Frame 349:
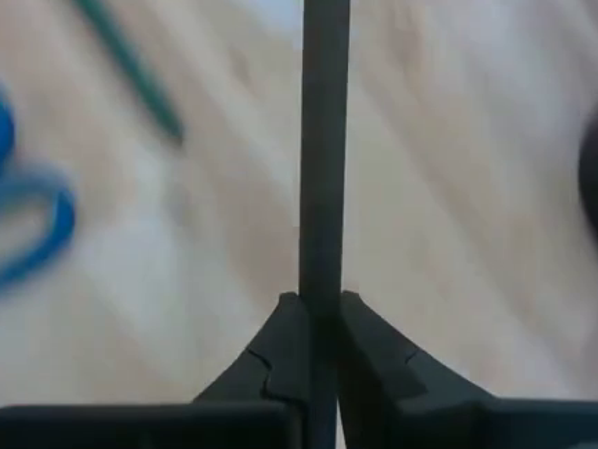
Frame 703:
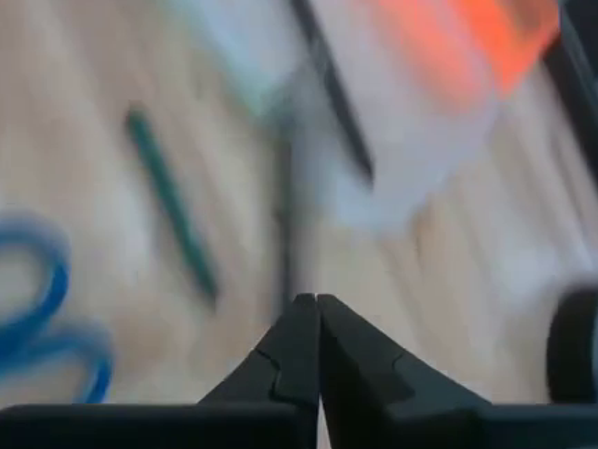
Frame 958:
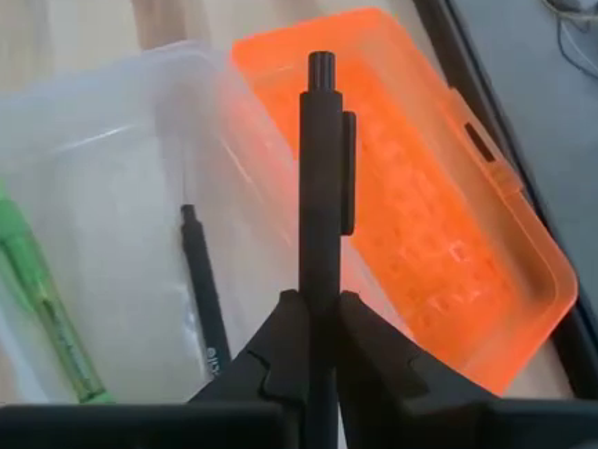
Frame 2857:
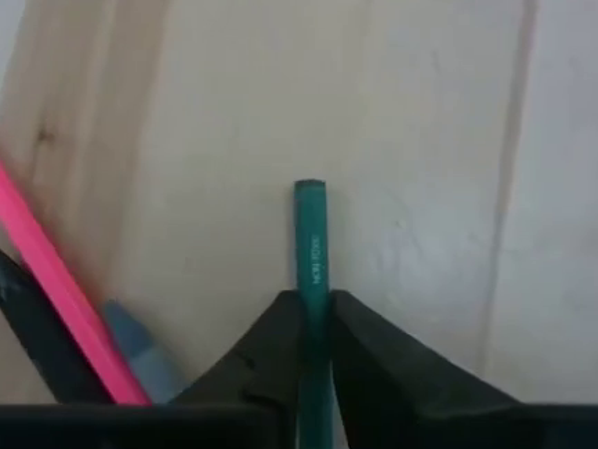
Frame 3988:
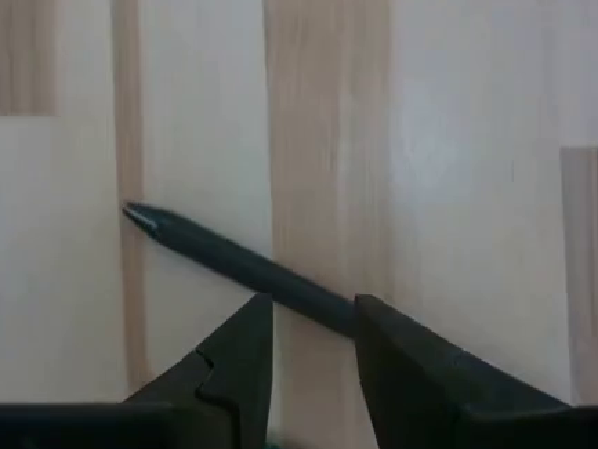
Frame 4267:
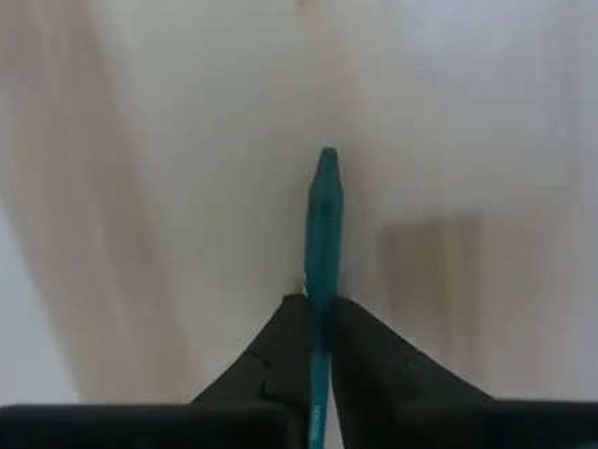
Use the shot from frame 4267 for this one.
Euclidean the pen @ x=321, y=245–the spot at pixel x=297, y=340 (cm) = 2.5
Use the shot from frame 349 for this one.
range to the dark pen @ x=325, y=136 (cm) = 9.5
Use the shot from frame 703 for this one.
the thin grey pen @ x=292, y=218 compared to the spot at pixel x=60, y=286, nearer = spot at pixel x=60, y=286
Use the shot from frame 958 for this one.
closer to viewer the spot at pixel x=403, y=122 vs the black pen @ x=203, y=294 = black pen @ x=203, y=294
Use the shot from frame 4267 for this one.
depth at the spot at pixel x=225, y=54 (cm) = 9.0
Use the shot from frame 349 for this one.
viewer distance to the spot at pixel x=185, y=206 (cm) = 17.8
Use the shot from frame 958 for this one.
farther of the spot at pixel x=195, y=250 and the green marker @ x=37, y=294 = spot at pixel x=195, y=250
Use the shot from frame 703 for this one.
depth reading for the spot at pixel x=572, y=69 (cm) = 37.6
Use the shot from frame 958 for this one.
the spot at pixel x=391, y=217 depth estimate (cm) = 26.5
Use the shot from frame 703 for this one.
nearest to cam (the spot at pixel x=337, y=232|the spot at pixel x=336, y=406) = spot at pixel x=336, y=406
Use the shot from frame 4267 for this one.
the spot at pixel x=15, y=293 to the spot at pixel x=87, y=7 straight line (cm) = 7.0
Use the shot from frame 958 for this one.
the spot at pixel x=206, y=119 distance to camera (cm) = 23.3
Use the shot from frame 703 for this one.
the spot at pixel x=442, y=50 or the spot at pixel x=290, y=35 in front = spot at pixel x=290, y=35
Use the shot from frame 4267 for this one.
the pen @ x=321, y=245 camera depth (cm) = 9.7
